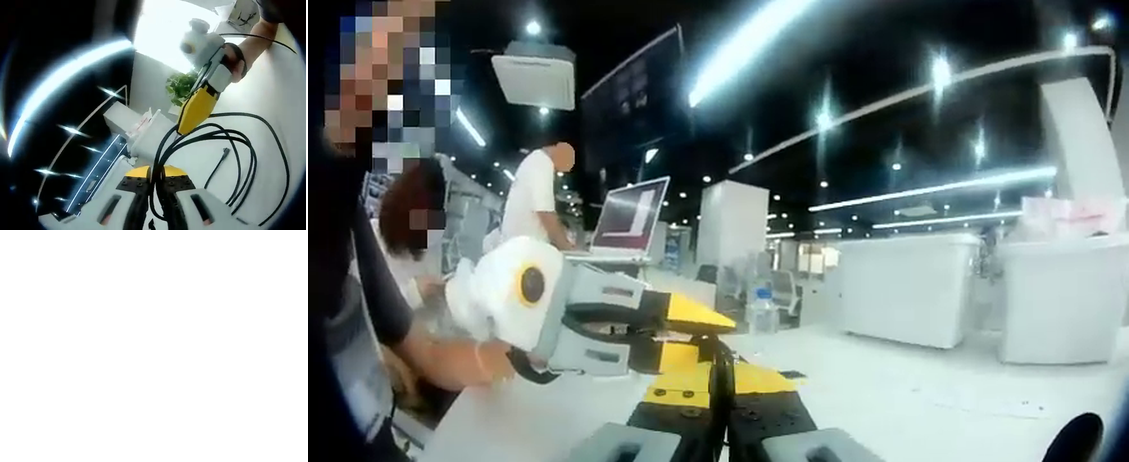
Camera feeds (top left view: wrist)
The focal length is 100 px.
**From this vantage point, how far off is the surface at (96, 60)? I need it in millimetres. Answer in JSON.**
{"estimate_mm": 1751}

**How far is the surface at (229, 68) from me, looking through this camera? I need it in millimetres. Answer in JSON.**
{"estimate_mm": 101}

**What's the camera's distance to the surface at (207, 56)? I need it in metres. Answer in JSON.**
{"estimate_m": 0.127}

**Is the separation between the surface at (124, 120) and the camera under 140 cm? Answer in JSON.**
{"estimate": false}

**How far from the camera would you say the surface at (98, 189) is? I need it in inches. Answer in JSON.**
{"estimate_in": 17.0}

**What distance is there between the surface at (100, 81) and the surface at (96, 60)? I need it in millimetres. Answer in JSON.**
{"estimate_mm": 642}

